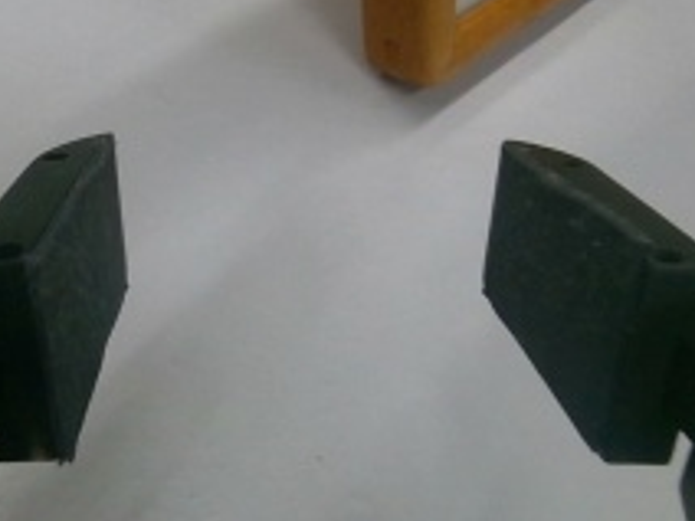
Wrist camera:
Q1. Give the depth of the spot at <273, 506> relative to the camera.
A1. 12.9 cm

Q2. Which is closer: the spot at <339, 40>, the spot at <339, 378>?
A2. the spot at <339, 378>

Q3. Depth reading at the spot at <37, 276>?
A3. 6.9 cm

